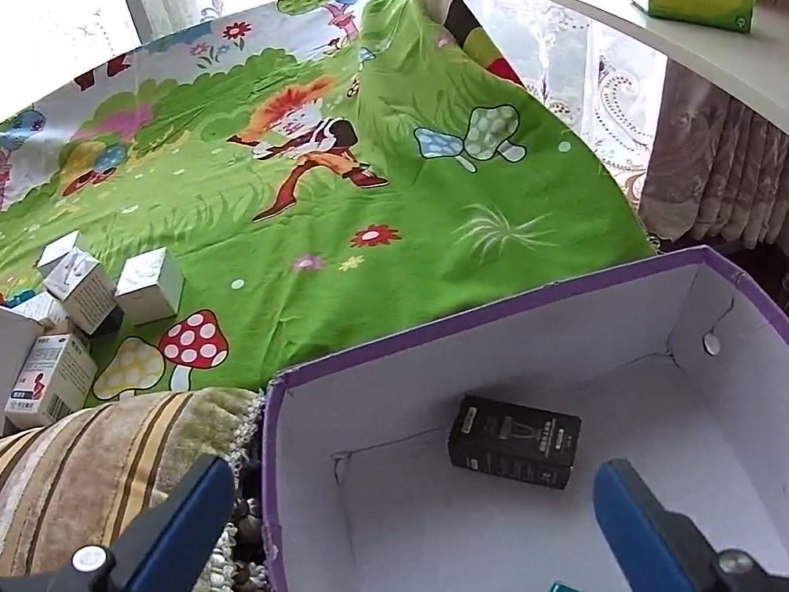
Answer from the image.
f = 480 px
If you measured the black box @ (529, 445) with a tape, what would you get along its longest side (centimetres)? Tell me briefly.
It comes to about 8.3 cm.
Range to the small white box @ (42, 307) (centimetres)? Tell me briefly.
Approximately 30.0 cm.
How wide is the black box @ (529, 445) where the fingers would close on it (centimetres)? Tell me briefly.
Roughly 4.8 cm.
